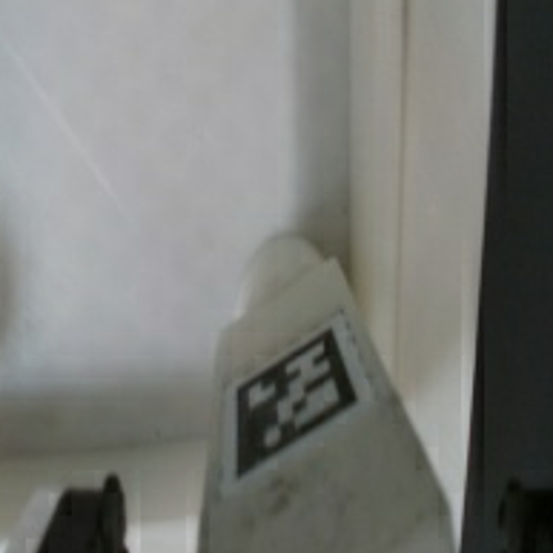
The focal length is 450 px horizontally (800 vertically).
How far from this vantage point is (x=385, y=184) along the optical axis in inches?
4.28

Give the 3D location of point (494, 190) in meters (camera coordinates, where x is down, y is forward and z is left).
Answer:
(-0.015, 0.139, -0.067)

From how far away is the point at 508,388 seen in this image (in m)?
0.150

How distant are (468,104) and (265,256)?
0.193 ft

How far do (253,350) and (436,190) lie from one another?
50mm

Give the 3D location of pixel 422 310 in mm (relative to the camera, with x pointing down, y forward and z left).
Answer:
(5, 114, -37)

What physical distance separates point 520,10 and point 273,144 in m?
0.075

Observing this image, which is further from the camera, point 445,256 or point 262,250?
point 262,250

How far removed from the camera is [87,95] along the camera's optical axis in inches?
4.96

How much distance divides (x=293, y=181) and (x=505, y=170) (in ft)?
0.215

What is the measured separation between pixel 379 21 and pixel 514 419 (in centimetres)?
9.6

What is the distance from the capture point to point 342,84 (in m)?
0.130

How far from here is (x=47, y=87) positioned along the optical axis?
0.409ft

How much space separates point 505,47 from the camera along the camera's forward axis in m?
0.133

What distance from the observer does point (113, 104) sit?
4.99 inches

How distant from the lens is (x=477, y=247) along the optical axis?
0.112 metres

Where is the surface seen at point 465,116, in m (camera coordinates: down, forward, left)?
(-0.021, 0.108, -0.045)

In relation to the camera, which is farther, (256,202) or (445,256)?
(256,202)

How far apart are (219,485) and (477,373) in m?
0.106

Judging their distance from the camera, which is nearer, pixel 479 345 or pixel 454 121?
pixel 454 121

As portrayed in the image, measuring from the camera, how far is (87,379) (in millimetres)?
137
